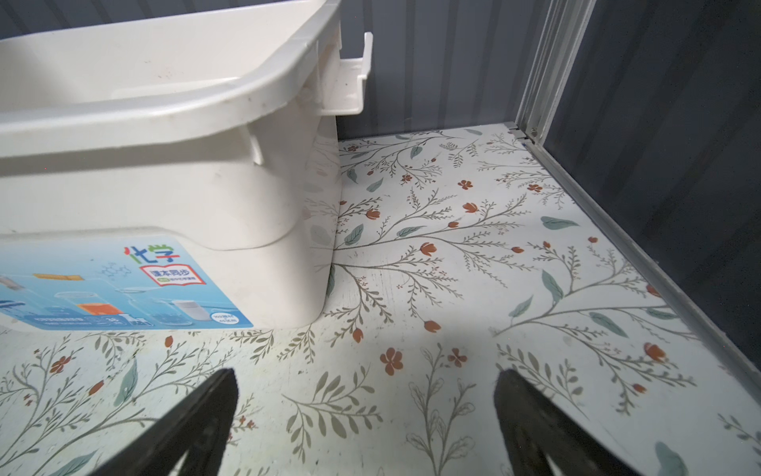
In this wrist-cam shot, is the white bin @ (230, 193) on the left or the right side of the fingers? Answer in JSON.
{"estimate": "left"}
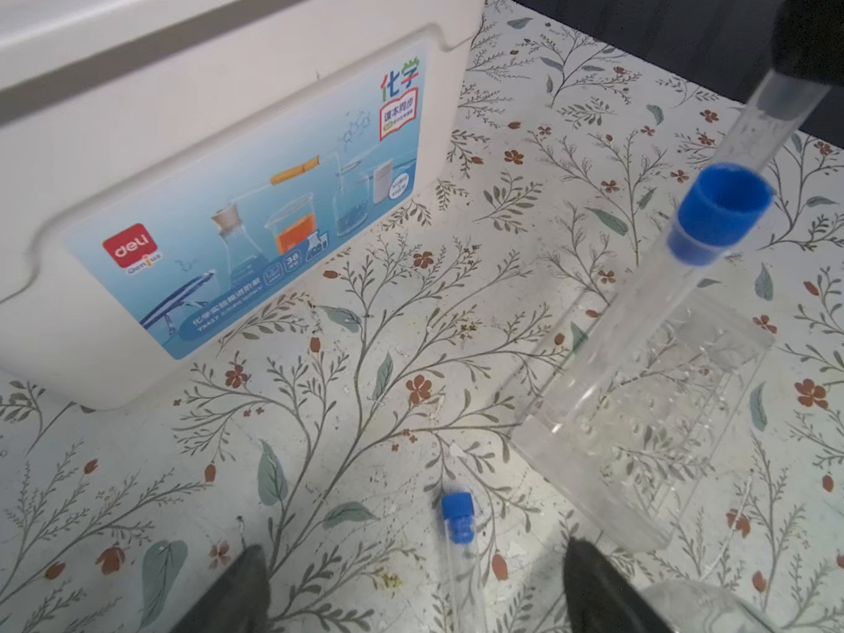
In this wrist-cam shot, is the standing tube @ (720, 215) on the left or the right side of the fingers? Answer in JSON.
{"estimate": "right"}
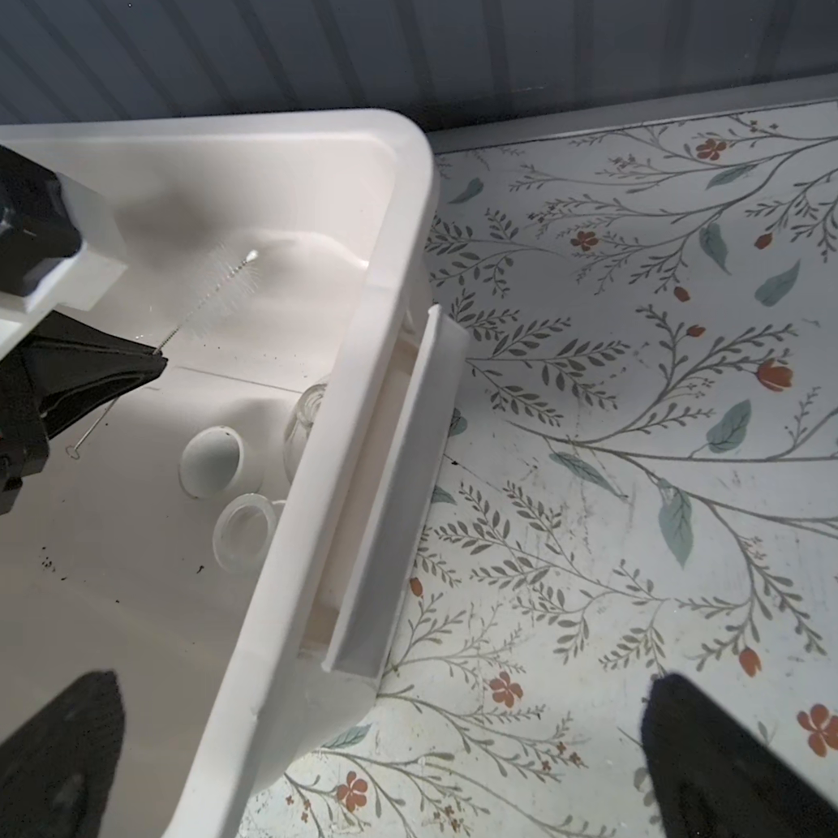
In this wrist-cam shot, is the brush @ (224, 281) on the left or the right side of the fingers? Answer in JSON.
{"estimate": "left"}
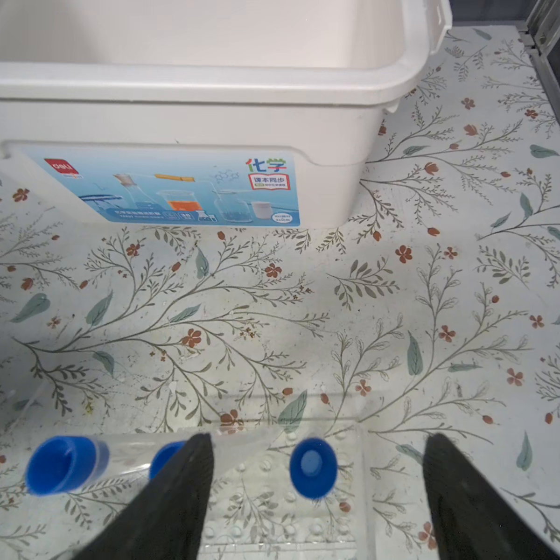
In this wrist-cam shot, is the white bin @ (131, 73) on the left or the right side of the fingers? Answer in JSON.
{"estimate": "left"}
